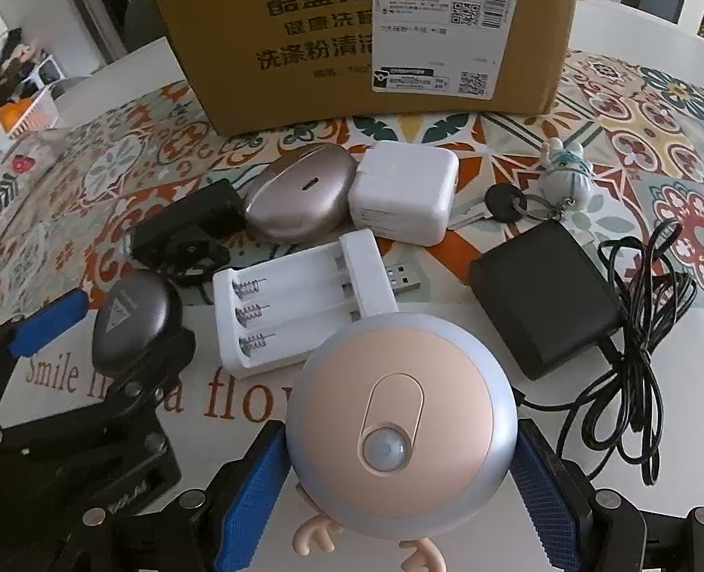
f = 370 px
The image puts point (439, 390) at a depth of 9.2 cm.
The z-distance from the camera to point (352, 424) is 9.2 cm.
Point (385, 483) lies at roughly 8.4 cm from the camera.
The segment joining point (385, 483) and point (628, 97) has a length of 34.1 cm.
